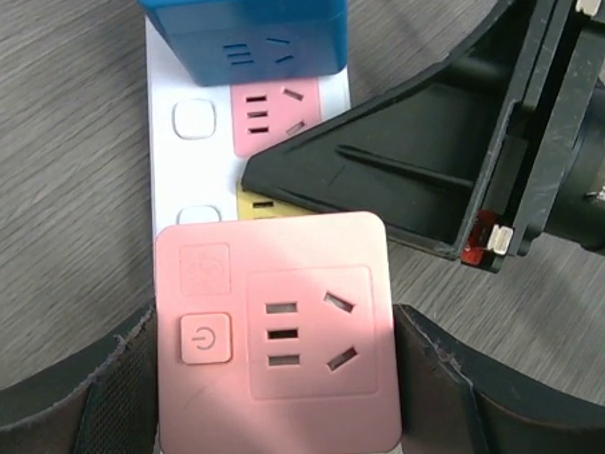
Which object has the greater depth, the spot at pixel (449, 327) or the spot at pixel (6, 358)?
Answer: The spot at pixel (449, 327).
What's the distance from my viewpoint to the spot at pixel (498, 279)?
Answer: About 28.8 cm.
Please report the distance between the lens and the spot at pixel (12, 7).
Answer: About 21.5 cm.
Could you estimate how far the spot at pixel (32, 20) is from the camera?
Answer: About 21.7 cm.
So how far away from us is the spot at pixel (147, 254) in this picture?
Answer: About 21.6 cm.
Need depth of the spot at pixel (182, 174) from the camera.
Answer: About 19.7 cm.
